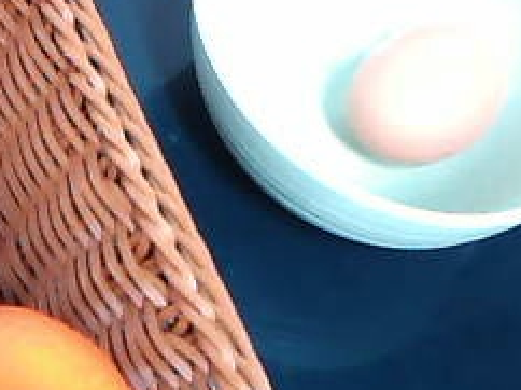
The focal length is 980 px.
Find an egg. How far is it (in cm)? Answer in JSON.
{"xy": [425, 95], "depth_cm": 31.5}
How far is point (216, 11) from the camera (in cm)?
28.6
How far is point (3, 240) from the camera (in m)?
0.280
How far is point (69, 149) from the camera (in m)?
0.259
